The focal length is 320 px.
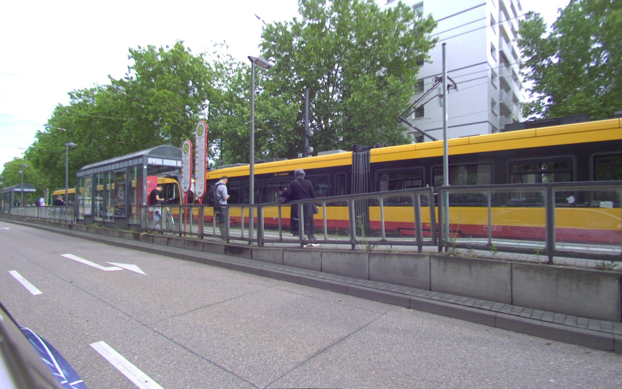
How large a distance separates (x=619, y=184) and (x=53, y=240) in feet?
58.2

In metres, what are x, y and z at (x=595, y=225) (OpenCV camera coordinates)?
(7.01, 0.76, 7.83)

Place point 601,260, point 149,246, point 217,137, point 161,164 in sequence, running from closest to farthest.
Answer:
point 601,260 < point 149,246 < point 161,164 < point 217,137

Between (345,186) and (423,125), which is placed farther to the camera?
(423,125)

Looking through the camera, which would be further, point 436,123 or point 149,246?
point 436,123

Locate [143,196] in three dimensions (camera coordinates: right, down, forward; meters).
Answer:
(-5.82, 0.13, 11.58)

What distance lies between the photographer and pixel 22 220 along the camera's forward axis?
26.2 meters

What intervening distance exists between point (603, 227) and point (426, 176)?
176 inches

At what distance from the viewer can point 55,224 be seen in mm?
18860

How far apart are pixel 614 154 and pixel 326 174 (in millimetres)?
8567

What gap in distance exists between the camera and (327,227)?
5.98 m

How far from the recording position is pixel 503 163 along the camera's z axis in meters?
9.17

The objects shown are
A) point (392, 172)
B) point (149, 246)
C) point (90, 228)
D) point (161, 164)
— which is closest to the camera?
point (149, 246)

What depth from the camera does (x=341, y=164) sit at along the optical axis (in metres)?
12.8

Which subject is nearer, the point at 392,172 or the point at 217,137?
the point at 392,172

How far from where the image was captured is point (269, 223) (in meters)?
15.5

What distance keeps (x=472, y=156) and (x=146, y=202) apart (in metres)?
11.1

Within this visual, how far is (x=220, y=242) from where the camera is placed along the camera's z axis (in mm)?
8431

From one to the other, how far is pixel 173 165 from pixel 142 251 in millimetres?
3847

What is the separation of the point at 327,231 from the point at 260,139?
69.8 feet

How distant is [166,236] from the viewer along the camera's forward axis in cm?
1007

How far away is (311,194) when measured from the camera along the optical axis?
21.6 ft

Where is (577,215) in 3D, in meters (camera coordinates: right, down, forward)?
(6.77, 0.52, 8.05)
